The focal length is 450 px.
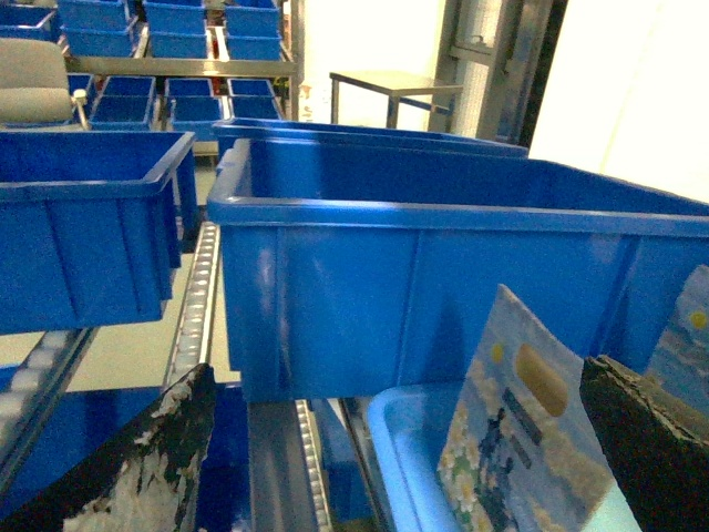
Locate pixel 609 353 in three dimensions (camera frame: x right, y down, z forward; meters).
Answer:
(0.228, 0.075, 0.418)

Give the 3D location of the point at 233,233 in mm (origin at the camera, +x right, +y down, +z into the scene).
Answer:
(-88, -27, 297)

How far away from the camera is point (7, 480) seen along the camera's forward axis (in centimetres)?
35.8

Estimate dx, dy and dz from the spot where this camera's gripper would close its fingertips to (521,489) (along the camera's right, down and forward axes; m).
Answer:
(0.069, 0.086, 0.122)

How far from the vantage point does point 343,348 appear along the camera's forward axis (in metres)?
0.354

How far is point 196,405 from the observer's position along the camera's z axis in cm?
8.7

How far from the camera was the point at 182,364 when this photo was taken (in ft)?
1.501

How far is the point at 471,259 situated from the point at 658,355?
0.161 metres

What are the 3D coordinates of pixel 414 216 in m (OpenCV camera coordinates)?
(0.033, -0.039, 0.307)

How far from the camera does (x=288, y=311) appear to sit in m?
0.329

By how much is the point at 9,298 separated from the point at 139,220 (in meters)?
0.162

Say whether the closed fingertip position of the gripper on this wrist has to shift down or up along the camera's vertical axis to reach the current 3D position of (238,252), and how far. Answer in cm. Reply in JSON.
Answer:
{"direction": "up", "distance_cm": 3.7}

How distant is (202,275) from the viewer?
65.8 cm

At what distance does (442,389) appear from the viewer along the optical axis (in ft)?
1.225

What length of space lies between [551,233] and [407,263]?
0.117m

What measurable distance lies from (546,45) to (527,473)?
0.767 m

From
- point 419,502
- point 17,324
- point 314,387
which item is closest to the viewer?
point 419,502

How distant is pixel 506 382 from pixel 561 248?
15.6cm

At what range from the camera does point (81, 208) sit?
17.66 inches

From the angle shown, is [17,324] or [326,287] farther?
[17,324]

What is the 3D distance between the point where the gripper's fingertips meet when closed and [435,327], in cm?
26.8

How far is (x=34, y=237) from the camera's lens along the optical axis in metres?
0.449

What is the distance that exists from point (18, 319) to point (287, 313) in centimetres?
35.9

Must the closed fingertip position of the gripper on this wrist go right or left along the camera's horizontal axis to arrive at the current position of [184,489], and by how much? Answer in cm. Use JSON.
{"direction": "left", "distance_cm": 4.3}

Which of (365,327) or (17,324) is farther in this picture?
(17,324)

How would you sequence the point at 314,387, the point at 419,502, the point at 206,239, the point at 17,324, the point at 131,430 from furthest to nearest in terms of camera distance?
1. the point at 206,239
2. the point at 17,324
3. the point at 314,387
4. the point at 419,502
5. the point at 131,430

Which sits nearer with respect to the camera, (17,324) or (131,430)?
(131,430)
